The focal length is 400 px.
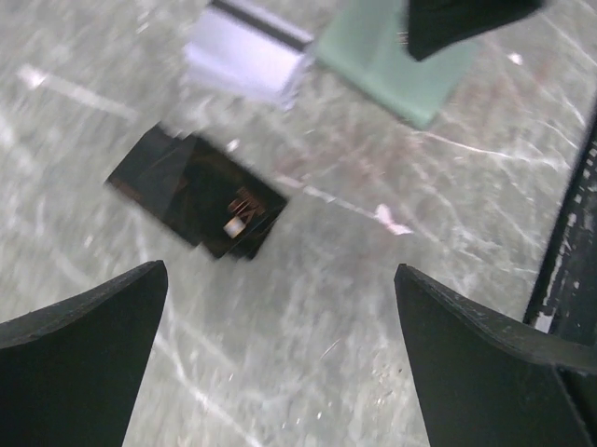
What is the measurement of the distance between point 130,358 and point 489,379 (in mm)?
97

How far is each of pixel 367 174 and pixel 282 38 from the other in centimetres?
12.7

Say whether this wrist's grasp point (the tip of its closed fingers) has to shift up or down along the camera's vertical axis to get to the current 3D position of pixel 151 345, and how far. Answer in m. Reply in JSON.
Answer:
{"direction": "down", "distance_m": 0.024}

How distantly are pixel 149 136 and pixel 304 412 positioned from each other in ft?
0.767

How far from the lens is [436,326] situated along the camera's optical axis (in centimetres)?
10.8

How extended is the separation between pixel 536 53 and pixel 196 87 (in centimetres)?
28.3

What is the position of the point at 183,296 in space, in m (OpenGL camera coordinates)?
(-0.084, -0.053, -0.291)

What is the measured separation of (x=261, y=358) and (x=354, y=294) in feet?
0.270

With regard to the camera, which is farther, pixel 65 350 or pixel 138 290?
pixel 138 290

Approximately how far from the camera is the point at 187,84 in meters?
0.315

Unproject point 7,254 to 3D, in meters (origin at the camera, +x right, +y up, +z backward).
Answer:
(-0.211, -0.023, -0.288)

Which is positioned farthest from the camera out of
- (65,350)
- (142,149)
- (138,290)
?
(142,149)

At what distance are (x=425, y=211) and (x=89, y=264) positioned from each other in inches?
10.02

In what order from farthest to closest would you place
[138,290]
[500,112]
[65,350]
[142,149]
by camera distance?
[500,112]
[142,149]
[138,290]
[65,350]

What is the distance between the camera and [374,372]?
0.292m

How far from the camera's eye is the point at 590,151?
1.069 ft

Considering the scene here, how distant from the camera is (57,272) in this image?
289 millimetres

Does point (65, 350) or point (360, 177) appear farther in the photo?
point (360, 177)

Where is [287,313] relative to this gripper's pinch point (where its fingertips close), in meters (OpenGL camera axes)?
(-0.001, -0.047, -0.145)

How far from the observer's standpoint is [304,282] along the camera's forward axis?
29.8cm

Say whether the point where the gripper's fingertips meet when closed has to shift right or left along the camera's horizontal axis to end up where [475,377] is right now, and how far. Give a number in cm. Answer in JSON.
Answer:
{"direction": "right", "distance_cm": 4.4}

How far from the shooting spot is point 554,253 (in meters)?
0.312

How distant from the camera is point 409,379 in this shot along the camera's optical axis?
11.50 inches

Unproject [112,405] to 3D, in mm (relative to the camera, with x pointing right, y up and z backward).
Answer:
(-50, -49, -107)

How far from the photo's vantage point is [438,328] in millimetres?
106

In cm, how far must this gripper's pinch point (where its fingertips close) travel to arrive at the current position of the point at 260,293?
15.1

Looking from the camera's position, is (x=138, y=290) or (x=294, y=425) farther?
(x=294, y=425)
